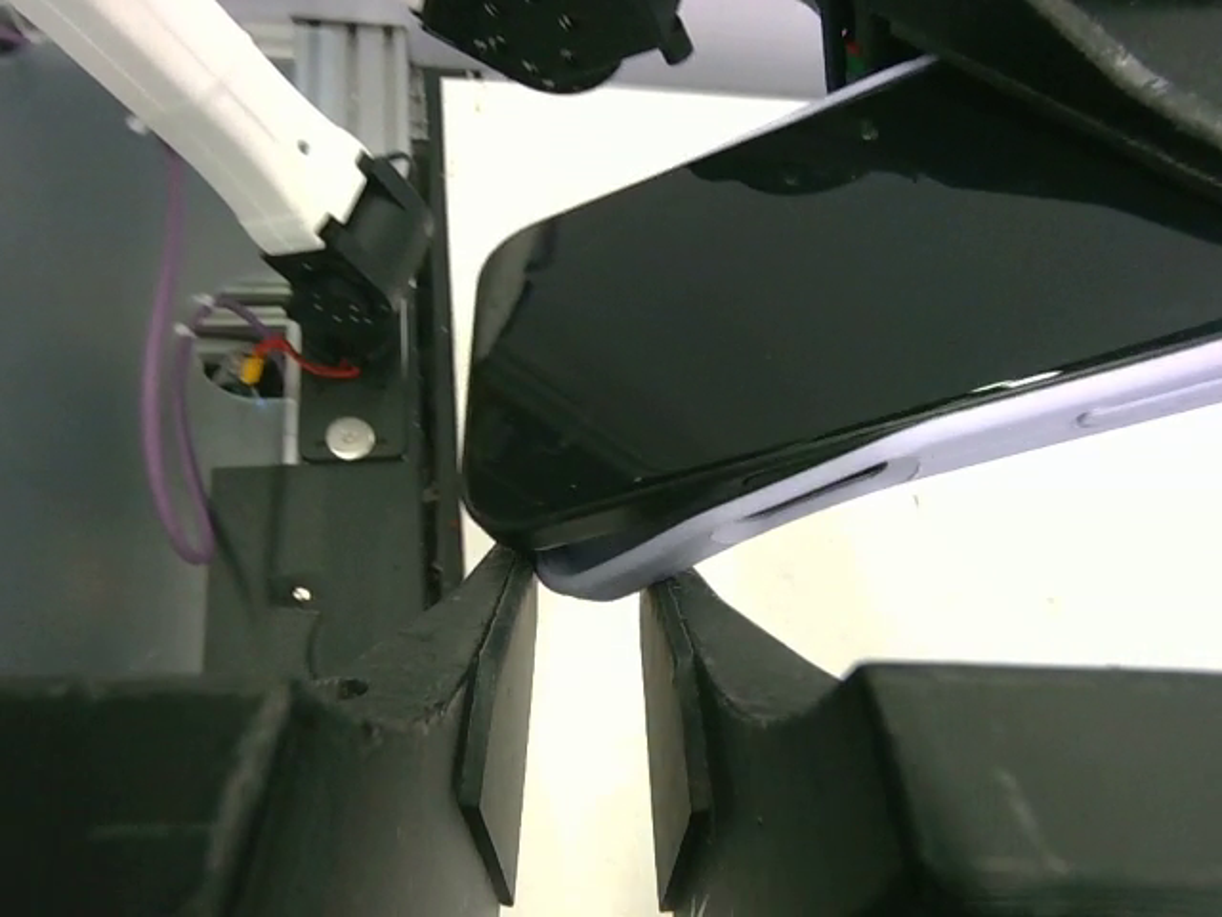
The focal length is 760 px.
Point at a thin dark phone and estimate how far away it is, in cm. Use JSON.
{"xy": [913, 256], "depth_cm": 10.0}
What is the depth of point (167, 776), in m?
0.031
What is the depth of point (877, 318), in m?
0.097
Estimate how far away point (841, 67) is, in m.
0.136
